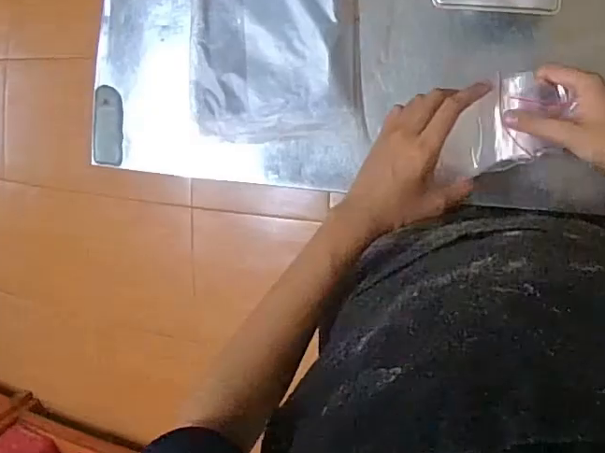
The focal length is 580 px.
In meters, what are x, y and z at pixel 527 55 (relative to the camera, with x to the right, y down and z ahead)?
(0.227, -0.177, 0.541)

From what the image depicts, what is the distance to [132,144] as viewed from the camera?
0.689 meters

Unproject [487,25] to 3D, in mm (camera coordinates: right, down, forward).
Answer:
(184, -206, 540)

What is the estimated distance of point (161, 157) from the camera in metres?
0.675

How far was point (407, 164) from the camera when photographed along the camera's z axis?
0.473 metres

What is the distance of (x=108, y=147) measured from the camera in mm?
704

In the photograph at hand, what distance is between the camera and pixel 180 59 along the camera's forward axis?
634 mm

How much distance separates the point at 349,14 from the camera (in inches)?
22.37

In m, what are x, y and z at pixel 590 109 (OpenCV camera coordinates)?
(0.247, -0.101, 0.447)

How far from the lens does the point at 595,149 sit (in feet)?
1.442

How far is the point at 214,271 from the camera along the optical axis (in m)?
1.600

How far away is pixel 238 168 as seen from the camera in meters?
0.644
